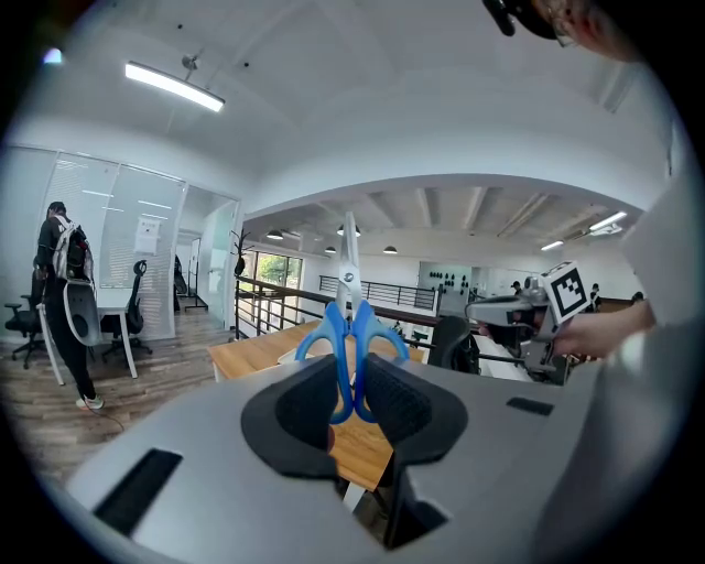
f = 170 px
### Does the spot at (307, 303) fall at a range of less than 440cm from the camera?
No

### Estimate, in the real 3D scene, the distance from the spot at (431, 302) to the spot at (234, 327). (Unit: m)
6.734m

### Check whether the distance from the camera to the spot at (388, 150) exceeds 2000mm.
No

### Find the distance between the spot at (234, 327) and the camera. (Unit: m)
2.542m

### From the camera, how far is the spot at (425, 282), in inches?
268.9in

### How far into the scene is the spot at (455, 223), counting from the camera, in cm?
536.6cm

